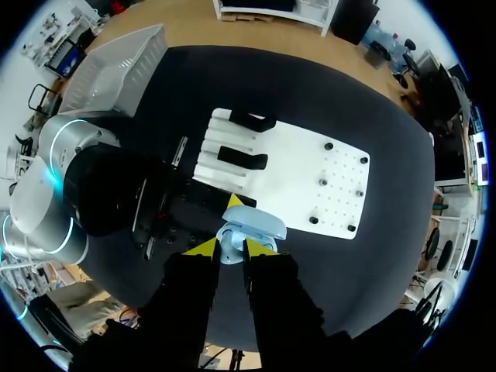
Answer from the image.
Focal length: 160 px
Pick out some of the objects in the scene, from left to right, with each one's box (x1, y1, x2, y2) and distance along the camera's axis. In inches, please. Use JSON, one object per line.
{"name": "white perforated board", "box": [194, 108, 370, 239], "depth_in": 9.4}
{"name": "black plastic part", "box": [217, 146, 268, 170], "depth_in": 8.9}
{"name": "black plastic part", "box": [229, 110, 277, 133], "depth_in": 9.0}

